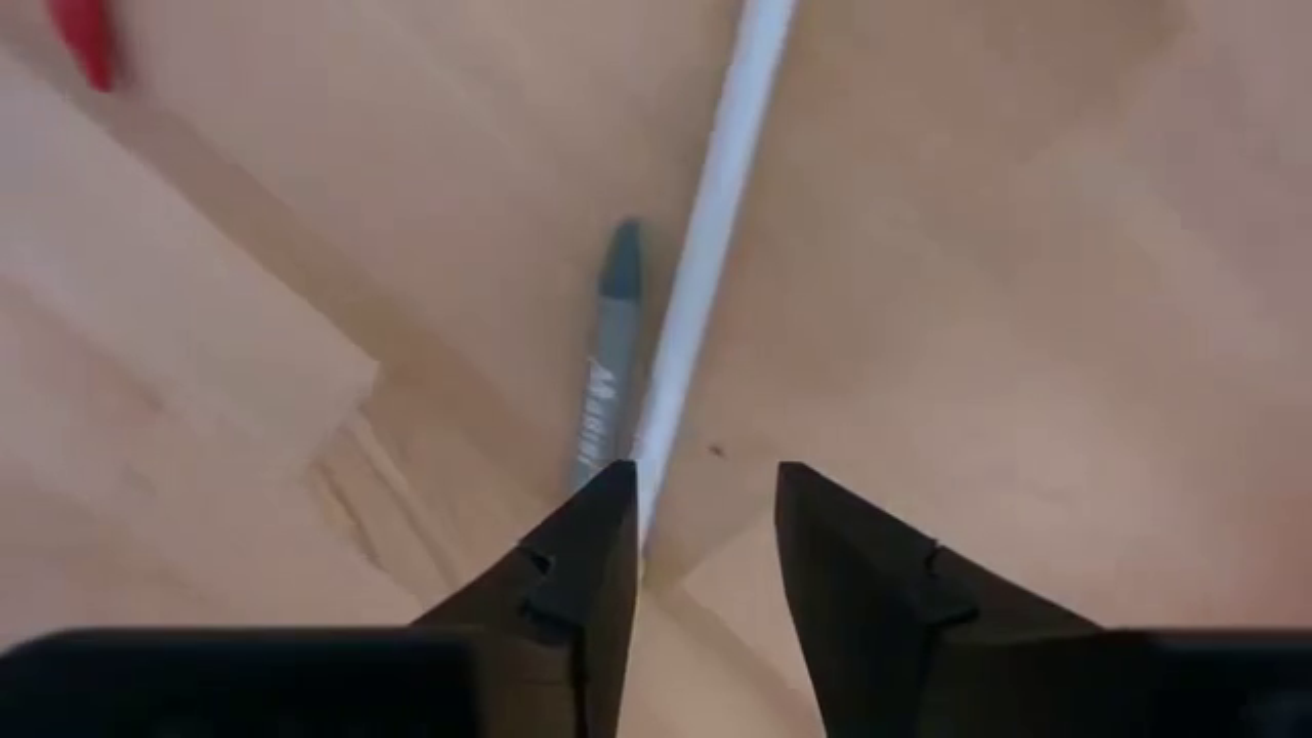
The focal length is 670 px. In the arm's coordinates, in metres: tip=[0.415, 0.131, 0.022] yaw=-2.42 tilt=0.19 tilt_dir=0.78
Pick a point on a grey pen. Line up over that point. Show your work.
Grey pen: pixel (601, 390)
Spot straight below the gripper: (728, 421)
Gap right in the picture ≈ -0.025 m
Gap up in the picture ≈ 0.005 m
Picture right, in the arm's axes = (cos(yaw), sin(yaw)) = (cos(-2.42), sin(-2.42)) = (-0.751, -0.661)
Picture up, in the arm's axes = (-sin(yaw), cos(yaw)) = (0.661, -0.751)
Move = gap right × picture right + gap up × picture up = -0.025 × (-0.751, -0.661) + 0.005 × (0.661, -0.751) = (0.022, 0.013) m
Goal = tip + move = (0.415, 0.131) + (0.022, 0.013) = (0.437, 0.144) m
Length of the move = √(0.022² + 0.013²) = 0.026 m
Lined up before the move (within 0.02 m)? 0.026 ≥ 0.02, so no
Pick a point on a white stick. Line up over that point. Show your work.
White stick: pixel (706, 244)
Spot straight below the gripper: (728, 421)
Gap right in the picture ≈ -0.005 m
Gap up in the picture ≈ 0.035 m
Picture right, in the arm's axes = (cos(yaw), sin(yaw)) = (cos(-2.42), sin(-2.42)) = (-0.751, -0.661)
Picture up, in the arm's axes = (-sin(yaw), cos(yaw)) = (0.661, -0.751)
Move = gap right × picture right + gap up × picture up = -0.005 × (-0.751, -0.661) + 0.035 × (0.661, -0.751) = (0.027, -0.023) m
Goal = tip + move = (0.415, 0.131) + (0.027, -0.023) = (0.442, 0.108) m
Length of the move = √(0.027² + (-0.023)²) = 0.035 m
Lined up before the move (within 0.02 m)? 0.035 ≥ 0.02, so no
